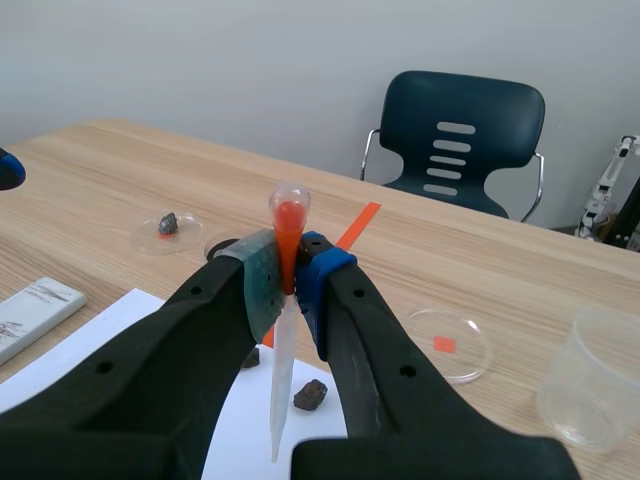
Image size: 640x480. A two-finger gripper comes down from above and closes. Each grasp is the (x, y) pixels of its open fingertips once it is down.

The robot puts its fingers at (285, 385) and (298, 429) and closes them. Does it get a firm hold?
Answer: No

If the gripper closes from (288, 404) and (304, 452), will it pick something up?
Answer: No

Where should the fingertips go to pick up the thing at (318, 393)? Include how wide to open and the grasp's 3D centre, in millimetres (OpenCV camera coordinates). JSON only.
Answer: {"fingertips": [[302, 383], [320, 420]], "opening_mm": 38, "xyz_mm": [-13, 138, 331]}

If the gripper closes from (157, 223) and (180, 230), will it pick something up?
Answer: Yes

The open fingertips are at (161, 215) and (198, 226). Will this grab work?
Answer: No

